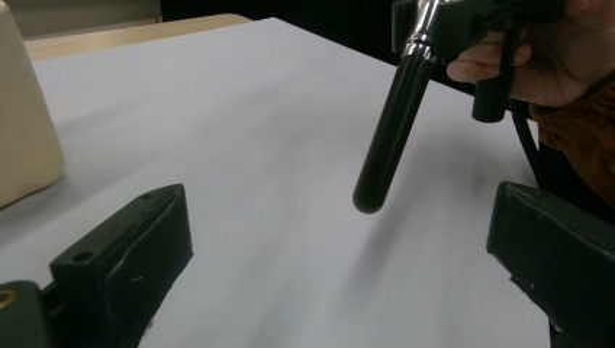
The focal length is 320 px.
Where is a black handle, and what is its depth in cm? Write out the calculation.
Location: (415, 68)
Edges: (364, 212), (419, 56)
Apparent size = sqrt((419 - 364)**2 + (212 - 56)**2) = 165 px
Physical size ~ 7.9 cm
Distance from the camera = focal length * physical size / apparent size = 320 * 7.9 / 165 = 15.3 cm
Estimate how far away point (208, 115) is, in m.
0.31
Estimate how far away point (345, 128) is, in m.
0.35
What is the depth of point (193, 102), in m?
0.32
